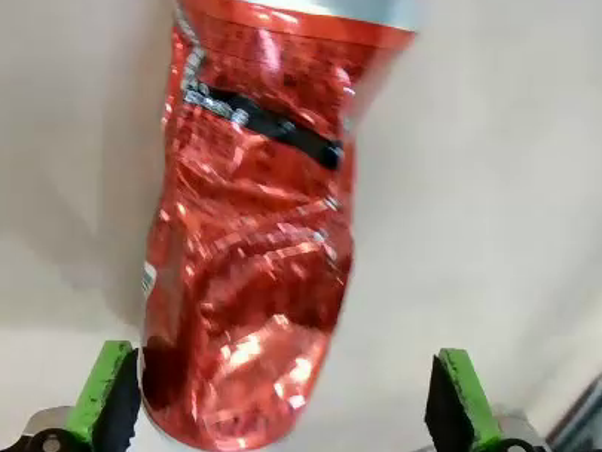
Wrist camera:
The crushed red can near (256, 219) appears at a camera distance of eleven centimetres.
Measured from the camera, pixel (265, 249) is eleven centimetres away.
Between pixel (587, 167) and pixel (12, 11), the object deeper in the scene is pixel (587, 167).
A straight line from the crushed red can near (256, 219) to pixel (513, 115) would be thirteen centimetres long.
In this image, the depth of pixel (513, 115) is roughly nineteen centimetres.
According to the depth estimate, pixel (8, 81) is eleven centimetres from the camera.
